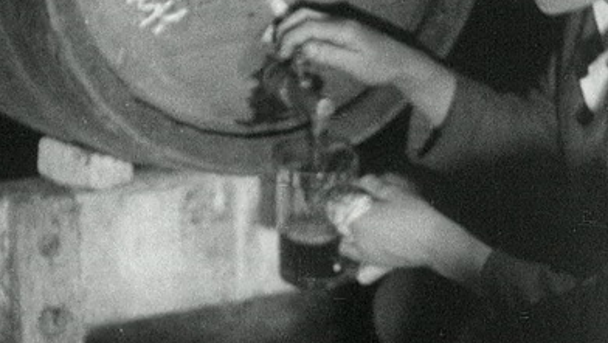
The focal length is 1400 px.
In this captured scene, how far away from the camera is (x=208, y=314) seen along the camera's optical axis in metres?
3.68

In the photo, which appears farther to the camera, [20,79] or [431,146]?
[431,146]

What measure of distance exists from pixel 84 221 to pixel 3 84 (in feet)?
0.97

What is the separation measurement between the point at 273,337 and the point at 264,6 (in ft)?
4.42

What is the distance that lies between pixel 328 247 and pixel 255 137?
252mm

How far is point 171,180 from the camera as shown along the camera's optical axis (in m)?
2.61

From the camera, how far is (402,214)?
7.84ft

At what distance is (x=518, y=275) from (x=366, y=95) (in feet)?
1.59

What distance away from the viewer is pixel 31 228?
8.27ft

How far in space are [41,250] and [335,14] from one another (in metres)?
0.68

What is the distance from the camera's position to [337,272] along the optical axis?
260cm

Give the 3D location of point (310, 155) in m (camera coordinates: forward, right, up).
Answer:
(2.54, 0.01, 0.03)

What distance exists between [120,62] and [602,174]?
3.13 feet

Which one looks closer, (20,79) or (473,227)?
(20,79)

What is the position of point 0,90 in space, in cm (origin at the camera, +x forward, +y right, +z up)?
(248, -53, 14)

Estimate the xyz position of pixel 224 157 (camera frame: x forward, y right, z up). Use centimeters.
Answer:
(245, -14, 2)

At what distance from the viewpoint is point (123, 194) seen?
257 cm

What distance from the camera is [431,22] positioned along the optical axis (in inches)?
105

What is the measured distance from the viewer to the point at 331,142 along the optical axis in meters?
2.56

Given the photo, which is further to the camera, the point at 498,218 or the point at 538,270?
the point at 498,218

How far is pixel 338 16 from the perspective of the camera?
2.52 metres
